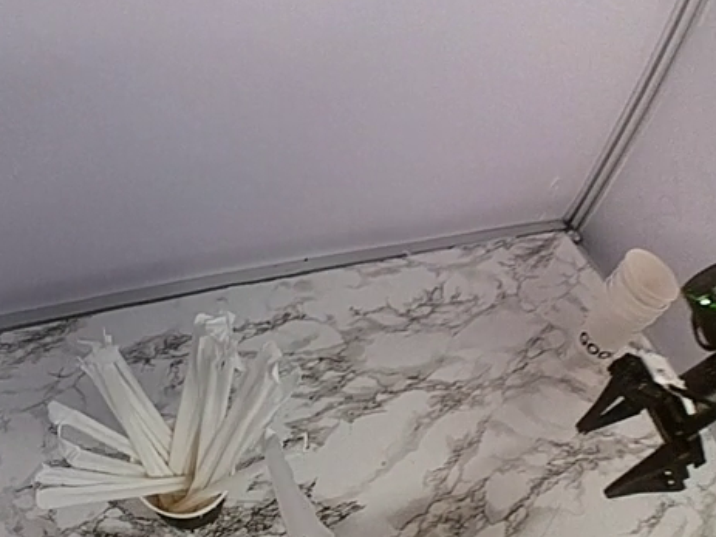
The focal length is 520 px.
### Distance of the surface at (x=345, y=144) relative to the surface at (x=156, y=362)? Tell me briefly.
About 34.2 cm, straight-line.

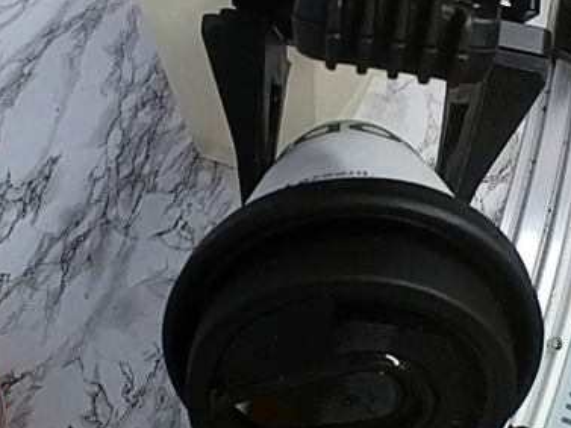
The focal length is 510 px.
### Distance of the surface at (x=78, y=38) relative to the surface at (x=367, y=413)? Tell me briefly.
About 53.1 cm, straight-line.

